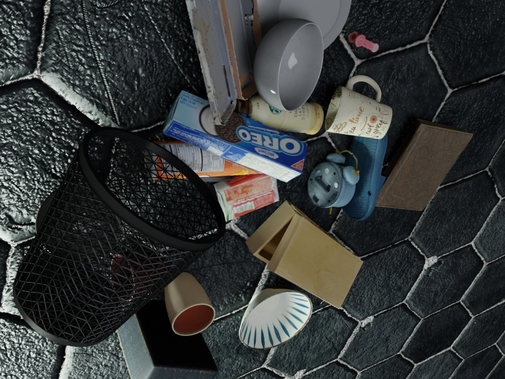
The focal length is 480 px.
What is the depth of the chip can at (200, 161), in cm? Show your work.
Edge pixels: (155, 172), (258, 172)
Physical size across the line of sight ≈ 17.3 cm
Size in the image = 258 - 155 = 103 px
Distance from the camera = focal length × physical size / size in the image = 480 × 17.3 / 103 = 80.6 cm
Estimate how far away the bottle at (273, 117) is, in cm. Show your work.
Edge pixels: (236, 108), (323, 120)
Physical size across the line of sight ≈ 14.8 cm
Size in the image = √((323 - 236)² + (120 - 108)²) = 88 px
Distance from the camera = focal length × physical size / size in the image = 480 × 14.8 / 88 = 80.7 cm
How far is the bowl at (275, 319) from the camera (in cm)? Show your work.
Edge pixels: (242, 318), (310, 317)
Physical size across the line of sight ≈ 15.2 cm
Size in the image = √((310 - 242)² + (318 - 317)²) = 68 px
Distance from the camera = focal length × physical size / size in the image = 480 × 15.2 / 68 = 107.3 cm
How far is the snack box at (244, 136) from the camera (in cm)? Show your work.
Edge pixels: (169, 110), (303, 165)
Physical size across the line of sight ≈ 22.9 cm
Size in the image = √((303 - 169)² + (165 - 110)²) = 145 px
Distance from the camera = focal length × physical size / size in the image = 480 × 22.9 / 145 = 75.8 cm
